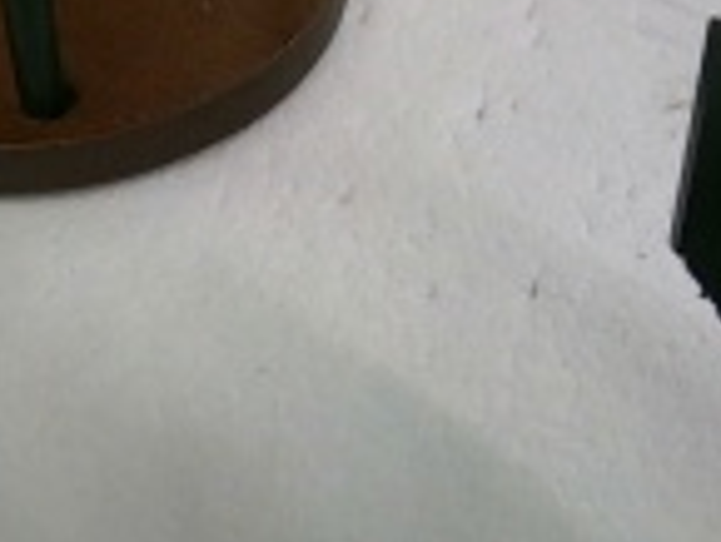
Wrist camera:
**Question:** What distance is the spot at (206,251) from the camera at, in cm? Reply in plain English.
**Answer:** The spot at (206,251) lies at roughly 14.7 cm from the camera.

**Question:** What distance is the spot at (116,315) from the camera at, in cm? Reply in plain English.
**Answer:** The spot at (116,315) lies at roughly 14.0 cm from the camera.

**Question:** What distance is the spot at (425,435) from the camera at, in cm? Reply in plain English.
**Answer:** The spot at (425,435) lies at roughly 13.4 cm from the camera.

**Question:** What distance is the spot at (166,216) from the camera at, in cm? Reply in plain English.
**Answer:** The spot at (166,216) lies at roughly 15.0 cm from the camera.

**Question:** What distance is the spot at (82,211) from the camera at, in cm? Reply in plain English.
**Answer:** The spot at (82,211) lies at roughly 14.9 cm from the camera.

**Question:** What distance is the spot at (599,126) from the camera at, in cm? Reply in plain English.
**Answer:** The spot at (599,126) lies at roughly 16.8 cm from the camera.

